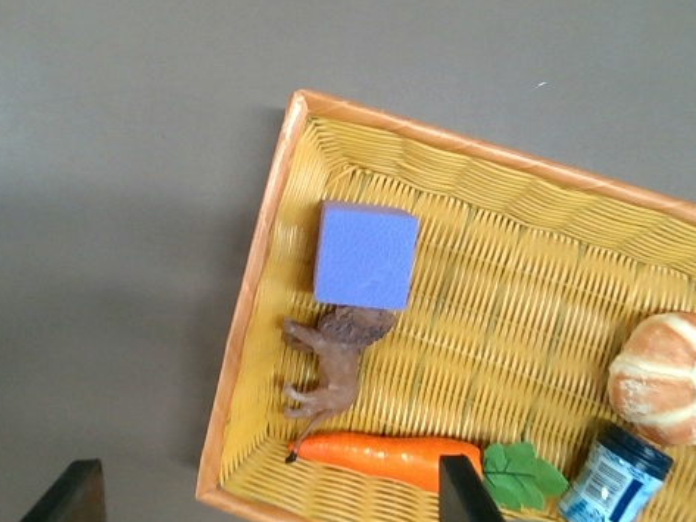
The purple cube at (365, 253) and the carrot at (390, 453) differ in depth, and the closer of them is the purple cube.
The distance between the camera and the toy horse at (328, 358) comes out to 40 centimetres.
The distance between the camera and the small can at (617, 484) comes out to 41 centimetres.
Between the toy horse at (328, 358) and the croissant at (668, 377), the distance is 23 centimetres.
The estimated distance from point (37, 61) to the yellow basket at (264, 272) is 24 centimetres.
Measured from the camera, point (181, 56) is 41 centimetres away.
